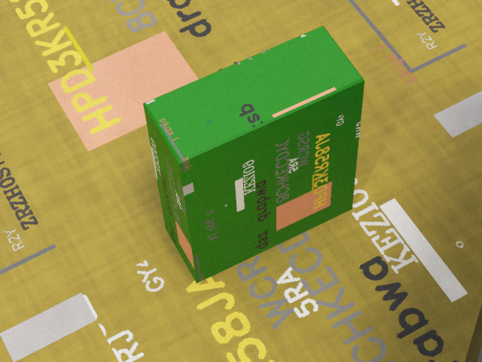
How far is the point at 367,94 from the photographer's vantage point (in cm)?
50.5

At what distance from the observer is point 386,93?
1.655 ft

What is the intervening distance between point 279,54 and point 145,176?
0.356ft

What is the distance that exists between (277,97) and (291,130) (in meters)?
0.014

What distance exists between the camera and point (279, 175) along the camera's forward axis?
41.8 centimetres

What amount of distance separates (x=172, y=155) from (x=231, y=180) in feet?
0.100

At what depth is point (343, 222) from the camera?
0.468 m

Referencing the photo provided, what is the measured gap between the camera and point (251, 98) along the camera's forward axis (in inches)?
15.44

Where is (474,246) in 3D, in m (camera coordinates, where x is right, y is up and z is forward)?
(0.098, -0.028, 0.459)

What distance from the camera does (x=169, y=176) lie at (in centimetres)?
40.6

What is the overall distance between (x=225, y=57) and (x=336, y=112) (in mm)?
128

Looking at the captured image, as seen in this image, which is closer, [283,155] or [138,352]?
[283,155]

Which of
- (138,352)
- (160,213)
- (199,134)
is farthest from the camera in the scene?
(160,213)

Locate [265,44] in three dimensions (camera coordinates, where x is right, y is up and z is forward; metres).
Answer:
(0.012, 0.065, 0.523)

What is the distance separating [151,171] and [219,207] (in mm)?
79

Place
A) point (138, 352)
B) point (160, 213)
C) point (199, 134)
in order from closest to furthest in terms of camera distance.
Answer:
point (199, 134) < point (138, 352) < point (160, 213)

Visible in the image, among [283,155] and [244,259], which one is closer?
[283,155]

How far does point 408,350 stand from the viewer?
43.5 cm

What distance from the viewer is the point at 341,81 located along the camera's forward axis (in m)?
0.395

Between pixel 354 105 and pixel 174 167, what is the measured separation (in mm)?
71

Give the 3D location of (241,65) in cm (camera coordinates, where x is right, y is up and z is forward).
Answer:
(0.0, 4.2, 40.1)

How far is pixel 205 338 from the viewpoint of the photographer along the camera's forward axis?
1.445 feet
